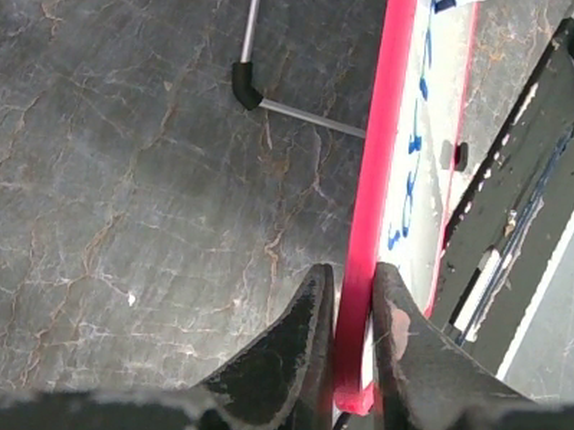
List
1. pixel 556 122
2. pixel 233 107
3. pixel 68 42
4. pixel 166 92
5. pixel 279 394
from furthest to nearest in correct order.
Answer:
pixel 556 122 → pixel 233 107 → pixel 166 92 → pixel 68 42 → pixel 279 394

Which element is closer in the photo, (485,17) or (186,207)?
(186,207)

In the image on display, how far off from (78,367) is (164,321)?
45 mm

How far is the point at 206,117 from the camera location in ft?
1.072

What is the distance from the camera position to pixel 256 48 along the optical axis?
0.340 metres

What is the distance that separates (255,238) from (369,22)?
5.99 inches

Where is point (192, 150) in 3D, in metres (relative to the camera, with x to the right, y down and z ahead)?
(-0.047, -0.033, 0.324)

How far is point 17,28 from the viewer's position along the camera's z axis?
0.277 metres

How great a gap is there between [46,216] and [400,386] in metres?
0.242

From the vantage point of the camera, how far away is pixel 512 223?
47.6cm

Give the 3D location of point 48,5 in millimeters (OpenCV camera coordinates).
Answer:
(-103, -92, 283)

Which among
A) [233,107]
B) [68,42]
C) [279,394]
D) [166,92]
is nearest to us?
[279,394]

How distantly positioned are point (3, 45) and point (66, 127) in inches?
1.63

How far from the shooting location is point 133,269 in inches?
12.31

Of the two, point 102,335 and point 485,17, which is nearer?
point 102,335

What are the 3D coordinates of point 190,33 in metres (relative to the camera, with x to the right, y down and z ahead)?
(-0.048, -0.091, 0.319)

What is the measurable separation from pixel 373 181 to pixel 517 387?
1.404ft

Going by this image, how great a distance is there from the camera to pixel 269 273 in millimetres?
356

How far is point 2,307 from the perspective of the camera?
283 millimetres

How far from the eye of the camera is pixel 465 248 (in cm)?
44.7

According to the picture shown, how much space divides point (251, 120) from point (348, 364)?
0.262 meters

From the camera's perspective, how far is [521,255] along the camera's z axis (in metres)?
0.486

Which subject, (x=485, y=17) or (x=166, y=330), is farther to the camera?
(x=485, y=17)
